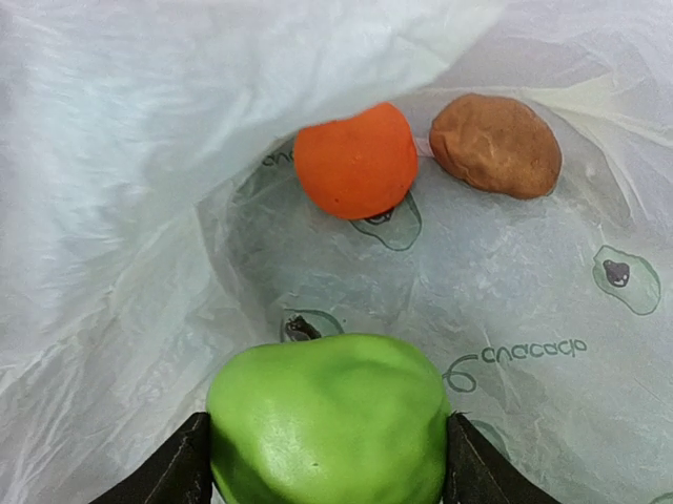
Where in the image can you see the round orange toy fruit? It may not be in the frame, in which case answer skip. Answer: column 355, row 160
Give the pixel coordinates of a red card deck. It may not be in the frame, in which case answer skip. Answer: skip
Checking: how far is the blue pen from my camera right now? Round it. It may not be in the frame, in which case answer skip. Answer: skip
From the camera's point of view, which is nearer: pixel column 576, row 485 or the light green apple-like toy fruit located at column 328, row 420? It may not be in the frame, in which case answer skip. Answer: Between pixel column 576, row 485 and the light green apple-like toy fruit located at column 328, row 420, the one more in the foreground is the light green apple-like toy fruit located at column 328, row 420.
Find the brown oval toy fruit. Give the pixel, then the depth in cm. It may not be in the frame, in which case answer skip. Answer: column 496, row 145, 19 centimeters
